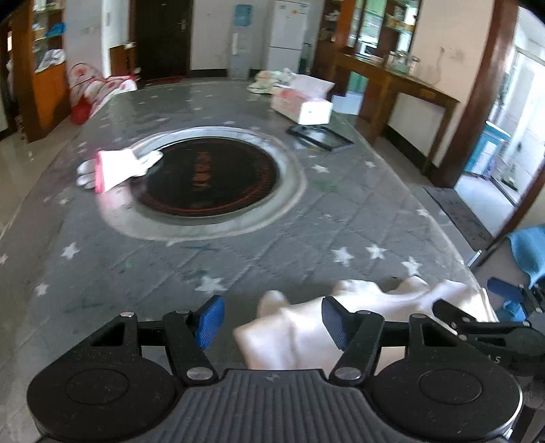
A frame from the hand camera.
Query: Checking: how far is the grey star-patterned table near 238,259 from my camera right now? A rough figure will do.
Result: 10 inches.
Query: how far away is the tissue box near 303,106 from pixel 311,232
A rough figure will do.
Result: 13 inches.
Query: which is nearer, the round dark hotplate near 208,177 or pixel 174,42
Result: The round dark hotplate near 208,177.
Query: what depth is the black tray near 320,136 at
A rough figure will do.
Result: 19 inches.
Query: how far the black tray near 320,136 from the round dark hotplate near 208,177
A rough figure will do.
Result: 10 inches.
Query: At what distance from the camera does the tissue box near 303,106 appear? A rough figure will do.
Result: 19 inches.
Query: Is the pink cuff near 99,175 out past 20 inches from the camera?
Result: Nope.
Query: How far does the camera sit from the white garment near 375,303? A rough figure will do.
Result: 8 inches.
